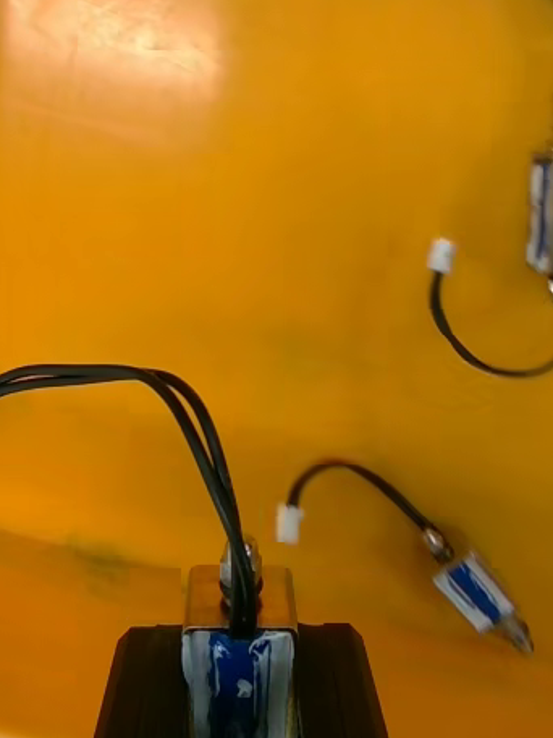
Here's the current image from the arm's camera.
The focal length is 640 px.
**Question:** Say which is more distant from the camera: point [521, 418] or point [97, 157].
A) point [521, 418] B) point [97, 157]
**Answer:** A) point [521, 418]

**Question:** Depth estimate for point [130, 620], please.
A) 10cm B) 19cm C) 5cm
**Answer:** B) 19cm

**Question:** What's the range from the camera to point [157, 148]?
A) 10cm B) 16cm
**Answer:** B) 16cm

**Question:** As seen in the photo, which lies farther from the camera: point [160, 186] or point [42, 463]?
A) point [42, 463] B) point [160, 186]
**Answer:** A) point [42, 463]

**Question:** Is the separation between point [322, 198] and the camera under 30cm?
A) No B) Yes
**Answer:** B) Yes

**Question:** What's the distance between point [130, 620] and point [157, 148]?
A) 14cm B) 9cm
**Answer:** A) 14cm

